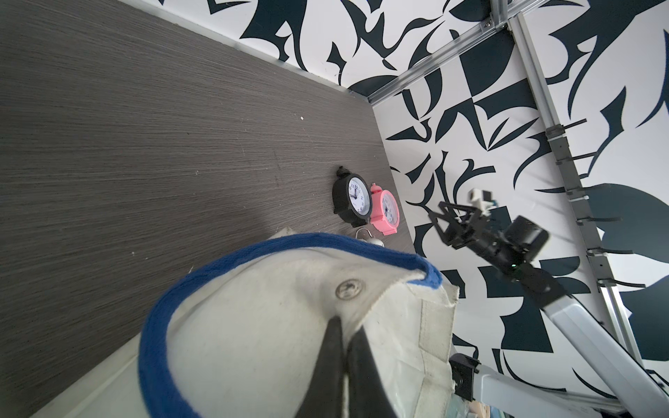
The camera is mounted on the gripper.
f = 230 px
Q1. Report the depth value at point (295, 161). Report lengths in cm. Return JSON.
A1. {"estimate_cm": 46.6}

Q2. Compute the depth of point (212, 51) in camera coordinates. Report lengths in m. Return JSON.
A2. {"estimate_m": 0.383}

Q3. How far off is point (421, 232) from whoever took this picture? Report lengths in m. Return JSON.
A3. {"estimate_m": 0.855}

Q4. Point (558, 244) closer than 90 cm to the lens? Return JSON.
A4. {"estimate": true}

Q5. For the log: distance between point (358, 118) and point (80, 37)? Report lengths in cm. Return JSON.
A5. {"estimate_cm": 59.0}

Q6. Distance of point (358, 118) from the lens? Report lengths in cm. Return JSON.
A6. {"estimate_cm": 73.1}

